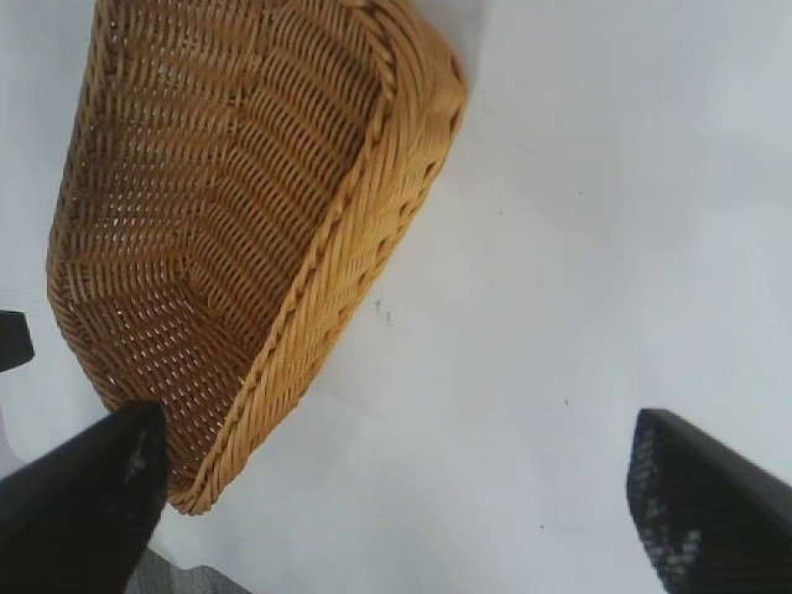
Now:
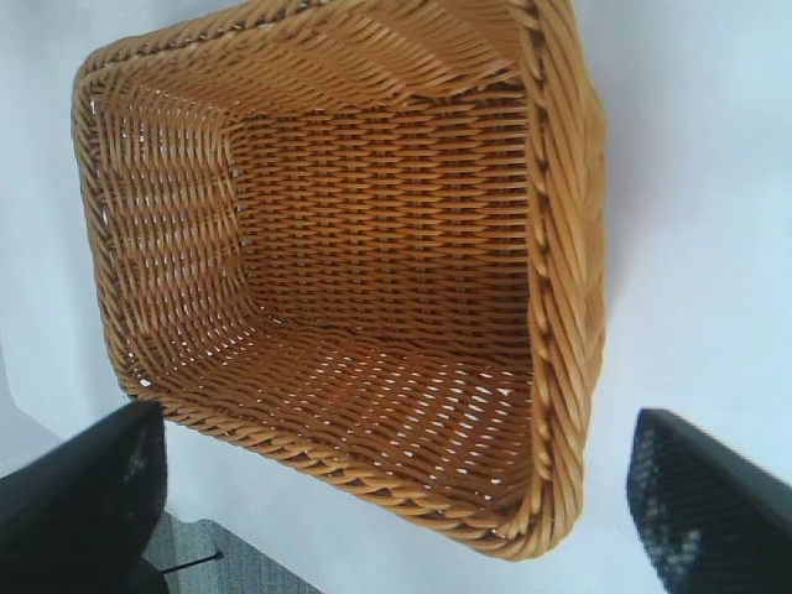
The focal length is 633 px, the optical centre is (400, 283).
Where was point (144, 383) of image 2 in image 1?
hidden
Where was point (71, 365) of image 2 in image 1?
[65, 413]
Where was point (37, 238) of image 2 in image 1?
[32, 286]
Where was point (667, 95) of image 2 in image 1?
[641, 142]
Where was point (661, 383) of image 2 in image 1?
hidden
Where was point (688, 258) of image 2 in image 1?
[669, 297]
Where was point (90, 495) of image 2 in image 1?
on the gripper
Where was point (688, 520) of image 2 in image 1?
on the gripper
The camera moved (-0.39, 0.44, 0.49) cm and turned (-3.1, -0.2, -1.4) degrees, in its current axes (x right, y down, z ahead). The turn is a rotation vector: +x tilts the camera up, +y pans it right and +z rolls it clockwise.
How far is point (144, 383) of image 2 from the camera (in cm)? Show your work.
Same point in image 1: hidden, so can't triangulate
Estimated depth ≈ 35.8 cm
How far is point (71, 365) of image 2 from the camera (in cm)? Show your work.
Same point in image 1: (65, 413)
Lens distortion: small
Corrected for the turn = (65, 413) rotated by (3.1, 0.2, 1.4) degrees = (68, 369)
Parallax in y = 369 - 365 = 4 px, too small to triangulate
Estimated depth ≈ 57.0 cm
